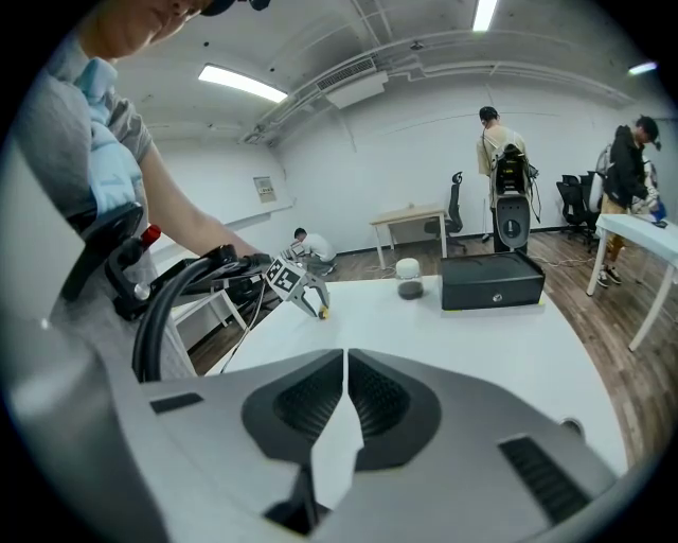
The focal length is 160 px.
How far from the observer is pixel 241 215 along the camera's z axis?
7.742ft

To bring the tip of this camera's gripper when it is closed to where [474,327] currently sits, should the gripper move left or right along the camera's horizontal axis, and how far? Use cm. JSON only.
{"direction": "right", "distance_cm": 28.2}

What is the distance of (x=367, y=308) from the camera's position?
47.4 cm

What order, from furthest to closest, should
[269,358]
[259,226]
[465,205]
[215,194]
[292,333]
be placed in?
[259,226] > [465,205] > [215,194] > [292,333] > [269,358]

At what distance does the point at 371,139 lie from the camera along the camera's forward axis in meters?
2.340

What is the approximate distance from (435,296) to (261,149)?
3.990m

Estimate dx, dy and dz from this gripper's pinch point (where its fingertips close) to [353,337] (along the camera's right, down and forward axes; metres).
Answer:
(0.026, 0.115, 0.275)

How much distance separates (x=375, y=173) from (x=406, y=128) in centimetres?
94.2

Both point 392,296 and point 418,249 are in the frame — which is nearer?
point 392,296

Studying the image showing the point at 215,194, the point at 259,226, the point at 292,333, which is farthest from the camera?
the point at 259,226

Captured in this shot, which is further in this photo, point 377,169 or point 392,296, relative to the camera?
point 377,169

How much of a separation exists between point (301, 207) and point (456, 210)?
299.9cm

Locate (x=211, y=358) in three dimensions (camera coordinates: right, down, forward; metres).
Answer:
(-1.645, 1.090, 1.481)

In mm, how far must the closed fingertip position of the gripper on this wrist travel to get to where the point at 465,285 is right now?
334

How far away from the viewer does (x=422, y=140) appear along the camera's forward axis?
6.789 ft

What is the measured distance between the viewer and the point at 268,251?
2852 mm

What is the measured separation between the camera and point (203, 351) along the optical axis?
5.342ft

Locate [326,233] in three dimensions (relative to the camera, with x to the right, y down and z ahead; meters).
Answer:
(-0.412, -0.798, 3.471)

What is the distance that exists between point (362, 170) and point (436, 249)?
6.257 feet

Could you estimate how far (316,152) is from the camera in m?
2.758

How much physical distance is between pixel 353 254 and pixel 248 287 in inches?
84.24

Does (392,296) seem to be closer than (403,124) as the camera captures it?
Yes

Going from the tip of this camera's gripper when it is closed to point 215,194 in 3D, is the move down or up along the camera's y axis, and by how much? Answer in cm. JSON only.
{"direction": "up", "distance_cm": 122.5}

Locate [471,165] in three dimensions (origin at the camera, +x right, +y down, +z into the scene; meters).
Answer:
(2.046, -1.688, 1.929)

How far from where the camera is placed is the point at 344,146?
8.363 feet

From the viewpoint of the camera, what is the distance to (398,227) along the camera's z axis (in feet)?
9.279

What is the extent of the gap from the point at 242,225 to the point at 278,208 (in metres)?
0.919
